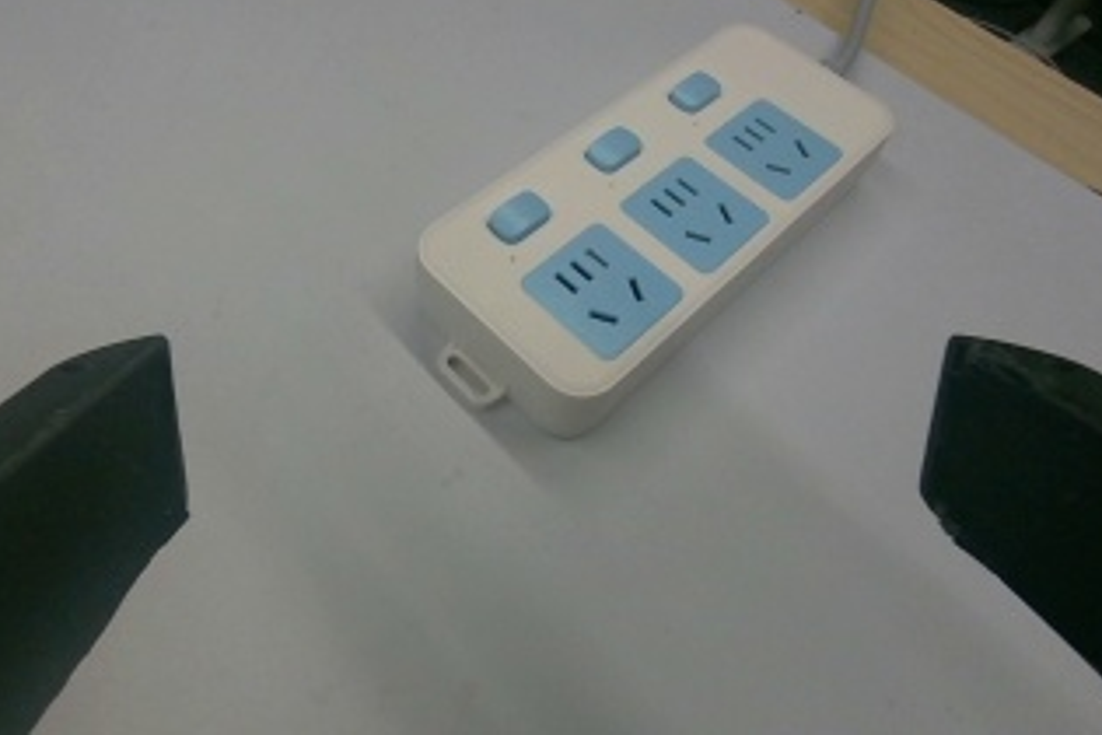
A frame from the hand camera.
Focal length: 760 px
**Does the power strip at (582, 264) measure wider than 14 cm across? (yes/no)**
No

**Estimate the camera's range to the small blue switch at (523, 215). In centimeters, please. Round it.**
Approximately 22 cm

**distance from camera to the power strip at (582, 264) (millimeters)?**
Approximately 213 mm

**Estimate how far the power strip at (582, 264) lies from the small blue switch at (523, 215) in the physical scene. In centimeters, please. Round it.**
Approximately 2 cm

